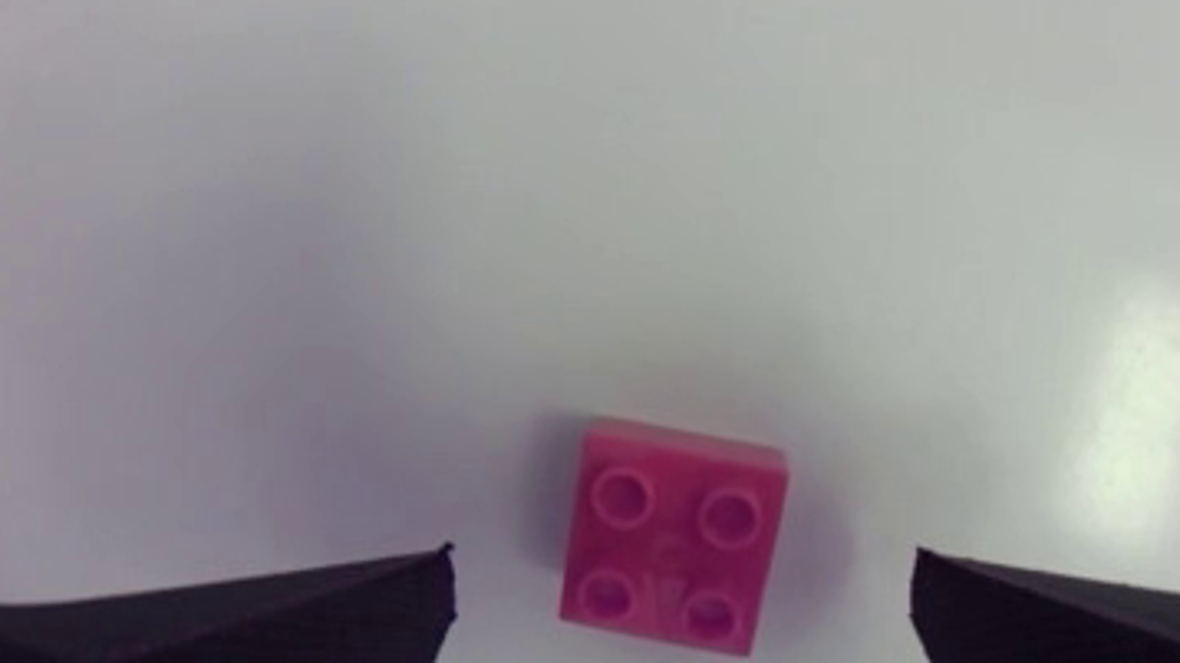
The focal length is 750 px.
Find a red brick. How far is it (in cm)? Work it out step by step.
Location: (674, 539)
Endpoints: (572, 515), (772, 556)
Span in the image = √((772 - 572)² + (556 - 515)²) = 204 px
True span ≈ 3.1 cm
Depth = focal length · true span / span in the image = 750 · 3.1 / 204 = 11.4 cm
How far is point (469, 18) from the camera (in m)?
0.13
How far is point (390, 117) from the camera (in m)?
0.13
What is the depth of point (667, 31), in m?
0.12
